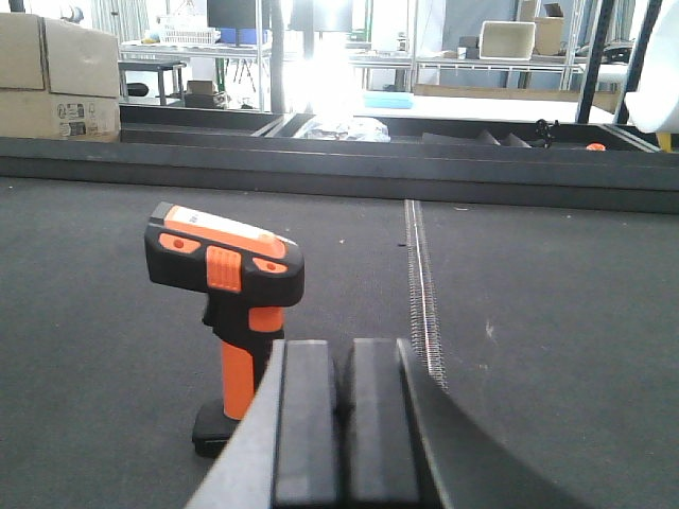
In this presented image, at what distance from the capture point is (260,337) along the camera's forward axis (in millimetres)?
369

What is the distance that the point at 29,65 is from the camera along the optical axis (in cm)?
96.7

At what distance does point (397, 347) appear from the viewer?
0.112 metres

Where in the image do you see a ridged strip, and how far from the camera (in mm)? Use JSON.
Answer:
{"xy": [421, 285], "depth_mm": 650}

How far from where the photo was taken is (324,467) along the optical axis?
8.0cm

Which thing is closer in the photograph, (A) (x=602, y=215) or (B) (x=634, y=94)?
(A) (x=602, y=215)

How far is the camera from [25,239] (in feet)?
2.468

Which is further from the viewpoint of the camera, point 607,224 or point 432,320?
point 607,224

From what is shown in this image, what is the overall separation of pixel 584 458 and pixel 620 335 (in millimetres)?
203

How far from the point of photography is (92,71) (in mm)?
1102

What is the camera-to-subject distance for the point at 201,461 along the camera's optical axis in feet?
1.272

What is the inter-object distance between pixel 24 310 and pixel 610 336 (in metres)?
0.626

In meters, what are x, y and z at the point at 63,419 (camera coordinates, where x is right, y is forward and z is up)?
(-0.219, 0.424, -0.145)

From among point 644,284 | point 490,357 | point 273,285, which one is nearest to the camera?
point 273,285

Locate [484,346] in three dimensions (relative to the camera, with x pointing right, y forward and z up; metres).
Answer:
(0.148, 0.536, -0.111)

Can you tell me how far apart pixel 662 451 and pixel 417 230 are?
1.516ft

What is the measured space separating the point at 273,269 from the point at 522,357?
11.98 inches

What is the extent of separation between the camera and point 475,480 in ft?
0.236
